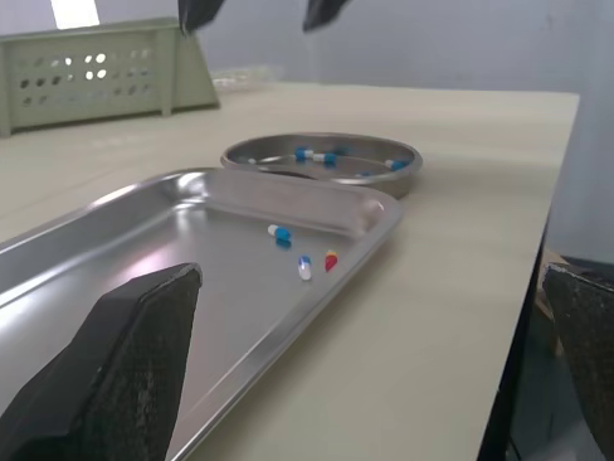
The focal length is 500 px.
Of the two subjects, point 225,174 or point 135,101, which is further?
point 135,101

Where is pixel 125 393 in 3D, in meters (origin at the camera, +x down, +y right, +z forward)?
(0.021, -0.024, 0.066)

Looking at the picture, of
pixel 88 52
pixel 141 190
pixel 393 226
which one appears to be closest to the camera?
pixel 393 226

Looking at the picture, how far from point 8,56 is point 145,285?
2.243ft

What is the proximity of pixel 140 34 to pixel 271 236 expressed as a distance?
1.440 feet

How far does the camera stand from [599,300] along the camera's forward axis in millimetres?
80

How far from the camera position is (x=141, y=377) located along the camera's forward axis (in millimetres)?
71

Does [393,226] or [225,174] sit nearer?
[393,226]

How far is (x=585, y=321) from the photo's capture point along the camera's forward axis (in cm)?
8.4

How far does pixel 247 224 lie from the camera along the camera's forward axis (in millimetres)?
375

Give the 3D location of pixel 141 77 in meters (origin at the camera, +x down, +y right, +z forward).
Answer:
(-0.207, -0.224, 0.681)

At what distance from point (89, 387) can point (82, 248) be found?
1.023 feet

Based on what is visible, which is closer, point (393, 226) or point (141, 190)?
point (393, 226)

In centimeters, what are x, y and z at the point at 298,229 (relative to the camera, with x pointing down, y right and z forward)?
(0.0, -0.6, 35.9)

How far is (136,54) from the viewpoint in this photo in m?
0.665

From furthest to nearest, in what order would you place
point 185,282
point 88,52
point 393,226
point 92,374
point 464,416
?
point 88,52 > point 393,226 > point 464,416 > point 185,282 > point 92,374

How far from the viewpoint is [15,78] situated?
643 mm

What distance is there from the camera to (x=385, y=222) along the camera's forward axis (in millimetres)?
301

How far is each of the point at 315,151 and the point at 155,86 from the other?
321mm

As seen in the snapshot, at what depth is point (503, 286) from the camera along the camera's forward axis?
0.288 meters

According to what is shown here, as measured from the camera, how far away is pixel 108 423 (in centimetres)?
6.2

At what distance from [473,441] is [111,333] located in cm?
17.1
